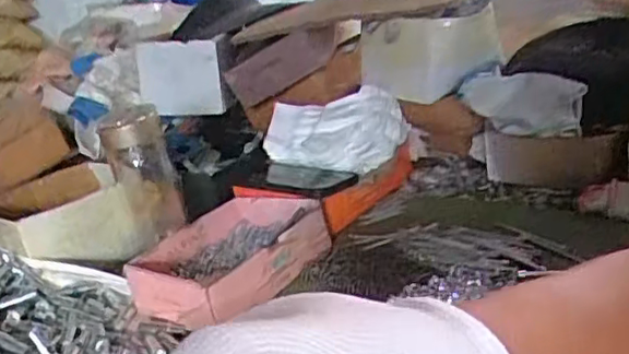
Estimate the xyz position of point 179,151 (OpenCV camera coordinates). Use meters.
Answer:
(-0.173, -0.033, 0.851)

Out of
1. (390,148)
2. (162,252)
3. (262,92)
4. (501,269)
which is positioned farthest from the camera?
(262,92)

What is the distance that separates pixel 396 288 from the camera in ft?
2.01

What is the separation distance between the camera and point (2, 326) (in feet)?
2.12

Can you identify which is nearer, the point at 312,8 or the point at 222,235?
the point at 222,235

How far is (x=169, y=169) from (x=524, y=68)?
0.41 m

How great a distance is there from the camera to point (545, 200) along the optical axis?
0.72 m

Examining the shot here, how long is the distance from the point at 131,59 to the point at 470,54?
0.50 m

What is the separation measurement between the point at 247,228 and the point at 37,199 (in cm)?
29.2

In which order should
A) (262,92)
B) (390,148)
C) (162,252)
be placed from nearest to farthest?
(162,252), (390,148), (262,92)

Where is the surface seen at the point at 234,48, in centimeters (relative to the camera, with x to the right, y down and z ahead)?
(-10.2, -16.4, 84.6)

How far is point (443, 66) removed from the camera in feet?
2.52

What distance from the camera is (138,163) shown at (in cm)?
70.3

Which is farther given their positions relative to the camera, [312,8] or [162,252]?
[312,8]

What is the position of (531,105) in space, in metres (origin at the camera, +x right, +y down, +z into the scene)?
(0.233, -0.077, 0.713)

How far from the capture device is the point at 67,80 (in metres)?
1.11

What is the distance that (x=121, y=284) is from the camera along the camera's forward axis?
71.1 centimetres

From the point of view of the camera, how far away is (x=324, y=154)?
774 millimetres

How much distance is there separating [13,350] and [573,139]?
1.963 feet

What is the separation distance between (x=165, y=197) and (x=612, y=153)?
0.49 meters

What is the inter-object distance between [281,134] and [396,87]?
0.514 feet

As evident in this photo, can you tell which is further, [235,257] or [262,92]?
[262,92]

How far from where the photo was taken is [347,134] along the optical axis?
0.77m
